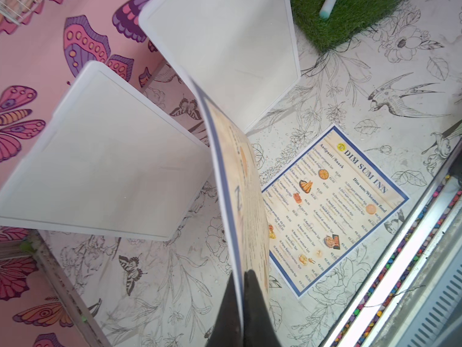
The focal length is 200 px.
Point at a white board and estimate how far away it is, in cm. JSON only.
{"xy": [111, 175], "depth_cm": 33.2}
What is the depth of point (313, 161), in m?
0.465
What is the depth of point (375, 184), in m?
0.429
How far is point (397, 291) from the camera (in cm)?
38.5
